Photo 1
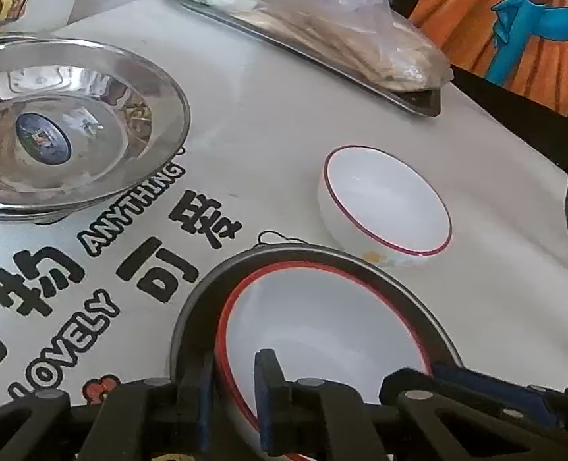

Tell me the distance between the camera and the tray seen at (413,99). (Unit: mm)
466 mm.
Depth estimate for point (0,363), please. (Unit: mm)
169 mm.
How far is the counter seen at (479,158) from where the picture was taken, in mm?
466 mm.
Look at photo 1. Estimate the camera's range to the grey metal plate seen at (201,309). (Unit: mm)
159 mm.
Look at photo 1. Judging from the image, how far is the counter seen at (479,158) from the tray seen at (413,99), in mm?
89 mm.
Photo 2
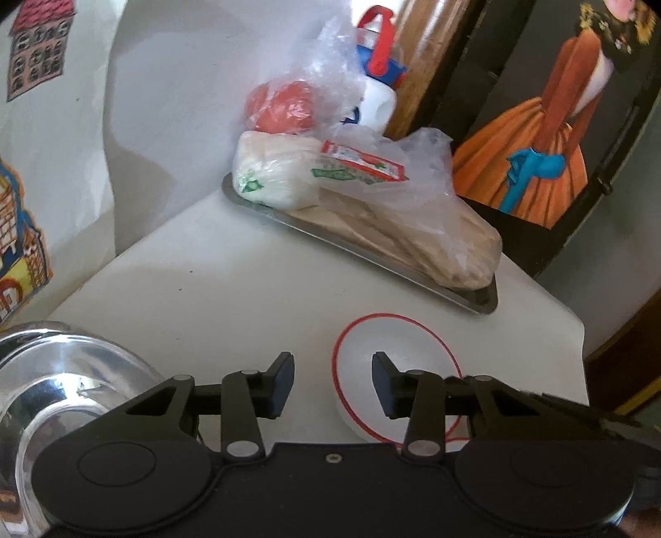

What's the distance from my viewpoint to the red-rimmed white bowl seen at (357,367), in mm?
207 mm.
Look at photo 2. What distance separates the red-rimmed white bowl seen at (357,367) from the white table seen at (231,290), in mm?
105 mm.
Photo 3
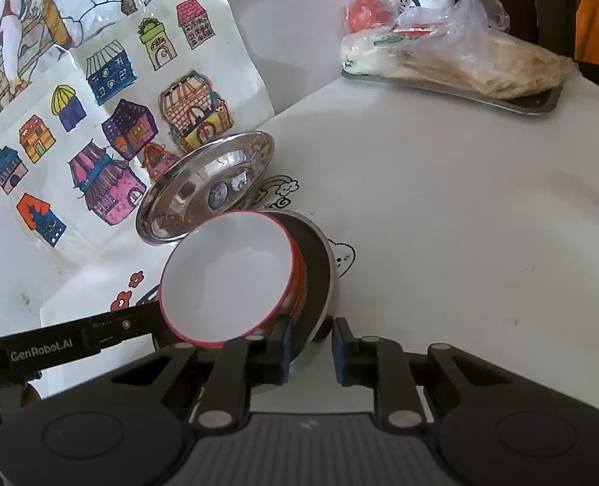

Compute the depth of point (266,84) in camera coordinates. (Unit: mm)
406 mm.
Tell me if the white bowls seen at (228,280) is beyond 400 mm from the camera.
Nope.
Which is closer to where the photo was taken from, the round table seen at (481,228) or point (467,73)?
The round table seen at (481,228).
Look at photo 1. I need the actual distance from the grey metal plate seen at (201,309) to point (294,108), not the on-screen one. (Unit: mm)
262 mm.
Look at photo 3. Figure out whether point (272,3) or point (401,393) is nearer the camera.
Point (401,393).
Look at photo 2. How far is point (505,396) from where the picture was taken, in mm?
80 mm.
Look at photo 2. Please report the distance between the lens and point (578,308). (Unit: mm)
985 mm.
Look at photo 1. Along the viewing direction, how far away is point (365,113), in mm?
429 mm.
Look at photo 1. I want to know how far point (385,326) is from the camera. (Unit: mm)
186 mm.
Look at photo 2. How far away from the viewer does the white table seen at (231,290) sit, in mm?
217 mm.
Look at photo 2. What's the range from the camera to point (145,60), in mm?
129 mm.
